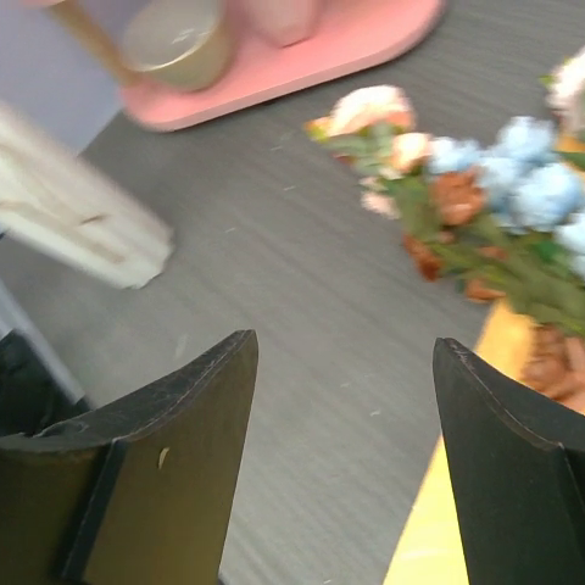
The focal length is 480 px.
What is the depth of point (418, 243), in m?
0.328
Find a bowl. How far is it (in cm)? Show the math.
Location: (196, 48)
Edges: (122, 45), (234, 45)
Apparent size = 234 - 122 = 112 px
Real size ≈ 11.5 cm
Depth = focal length · real size / apparent size = 480 · 11.5 / 112 = 49.3 cm
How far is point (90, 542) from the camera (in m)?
0.061
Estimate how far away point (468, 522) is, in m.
0.106
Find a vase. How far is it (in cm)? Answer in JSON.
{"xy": [23, 182], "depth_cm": 34.1}
